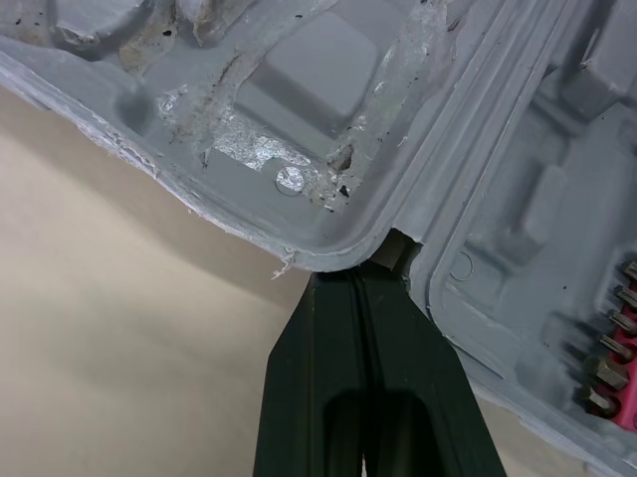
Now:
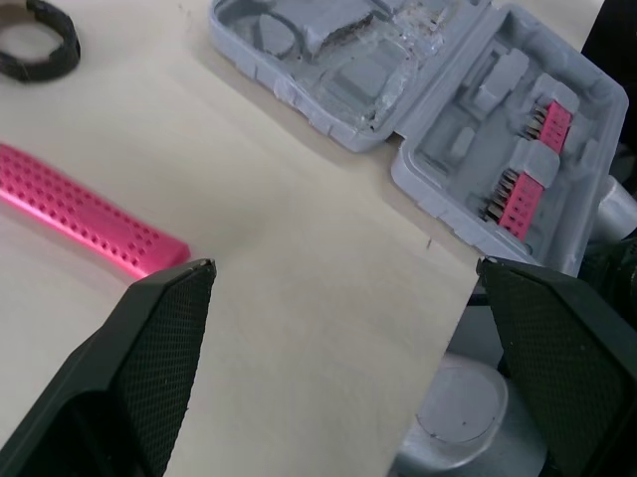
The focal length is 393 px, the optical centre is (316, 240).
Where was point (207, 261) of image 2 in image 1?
on the gripper
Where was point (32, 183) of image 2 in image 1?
out of view
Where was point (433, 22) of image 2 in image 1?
out of view
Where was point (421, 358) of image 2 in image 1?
out of view
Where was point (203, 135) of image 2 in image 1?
out of view
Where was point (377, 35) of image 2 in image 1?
out of view
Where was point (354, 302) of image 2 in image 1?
out of view
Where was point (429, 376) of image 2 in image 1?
out of view
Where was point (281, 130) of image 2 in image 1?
[138, 229]
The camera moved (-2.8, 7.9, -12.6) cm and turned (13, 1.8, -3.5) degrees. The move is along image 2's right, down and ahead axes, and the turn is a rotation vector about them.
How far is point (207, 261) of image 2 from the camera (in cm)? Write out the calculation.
Match in image 1: it moves with the camera, so can't triangulate
Estimated depth: about 10.1 cm
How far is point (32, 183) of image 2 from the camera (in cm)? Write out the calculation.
Match in image 1: out of view, so can't triangulate
Estimated depth: about 16.4 cm
